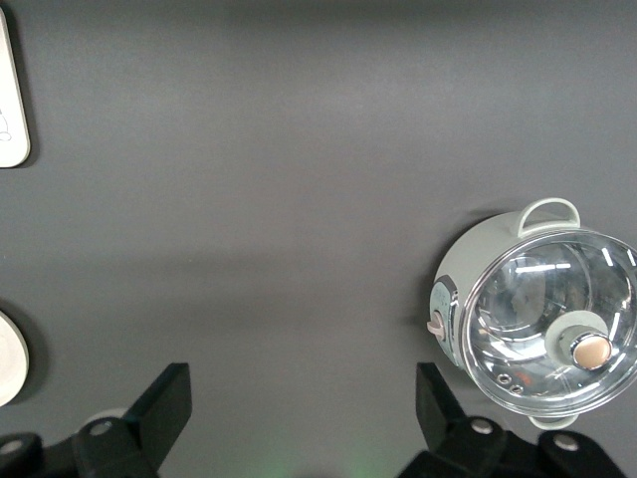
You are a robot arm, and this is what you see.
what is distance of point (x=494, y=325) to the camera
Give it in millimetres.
537 mm
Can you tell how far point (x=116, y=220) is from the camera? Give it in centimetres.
56.1 cm
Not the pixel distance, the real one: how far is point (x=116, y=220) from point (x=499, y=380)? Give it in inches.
22.0 in
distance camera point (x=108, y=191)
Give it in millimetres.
551 mm
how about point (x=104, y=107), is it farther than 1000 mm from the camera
nope
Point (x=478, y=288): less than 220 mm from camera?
nope
